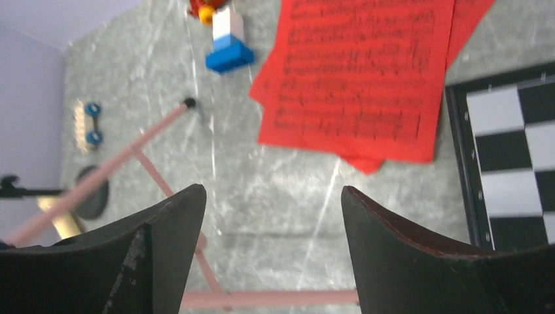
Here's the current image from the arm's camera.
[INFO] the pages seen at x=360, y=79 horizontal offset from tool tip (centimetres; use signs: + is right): 9
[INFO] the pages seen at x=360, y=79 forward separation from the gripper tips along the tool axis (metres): 0.20
